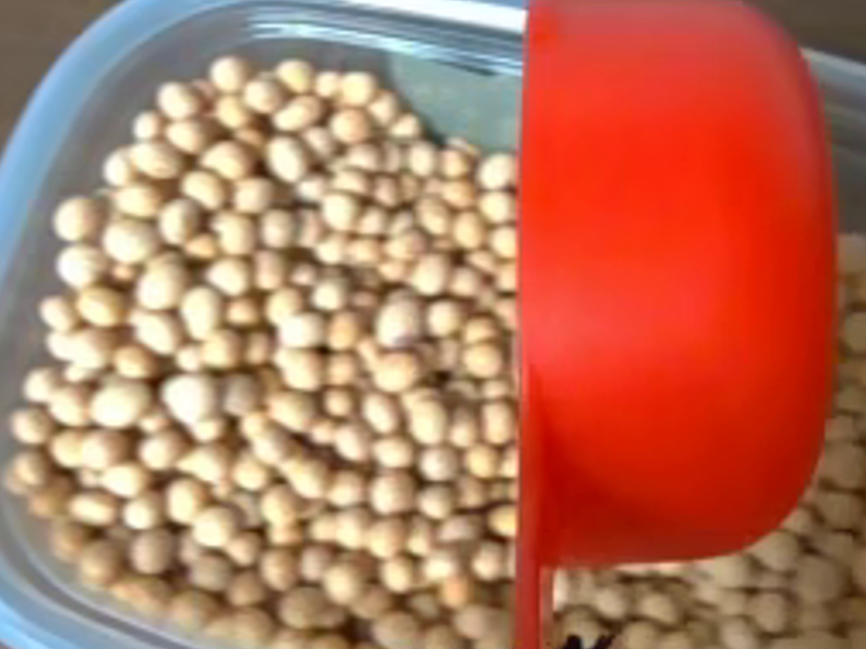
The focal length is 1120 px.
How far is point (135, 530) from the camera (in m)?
0.170
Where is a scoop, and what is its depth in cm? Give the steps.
Position in the image: (678, 187)
Endpoints: (519, 368), (828, 371)
Size in the image = sqrt((828 - 519)^2 + (371 - 368)^2) = 309 px
True size: about 2.8 cm
Depth = focal length * true size / size in the image = 1120 * 2.8 / 309 = 10.1 cm
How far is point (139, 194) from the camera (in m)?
0.177
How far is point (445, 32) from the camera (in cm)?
17.7
